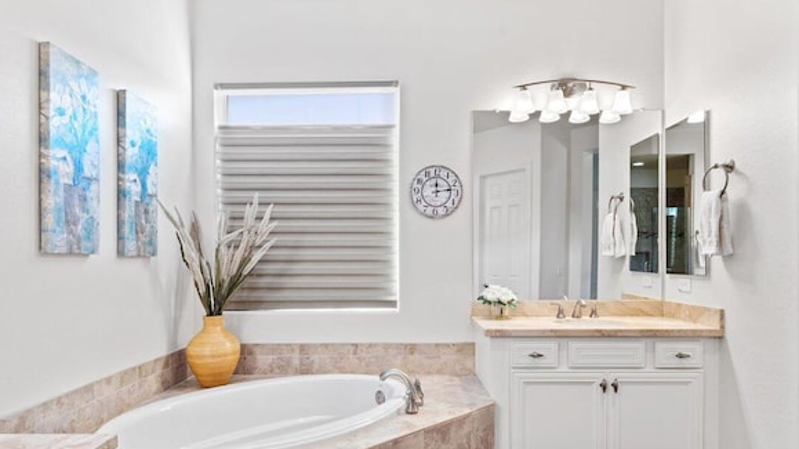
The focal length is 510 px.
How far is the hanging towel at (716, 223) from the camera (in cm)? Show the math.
Edges: (709, 190), (715, 256)
True size ≈ 32.0 cm
Apparent size = √((715 - 709)² + (256 - 190)²) = 66 px
Depth = focal length × true size / apparent size = 510 × 32.0 / 66 = 247.3 cm
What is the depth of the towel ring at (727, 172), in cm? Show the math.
Edges: (720, 163), (720, 195)
True size ≈ 15.9 cm
Apparent size = 195 - 163 = 32 px
Depth = focal length × true size / apparent size = 510 × 15.9 / 32 = 253.4 cm
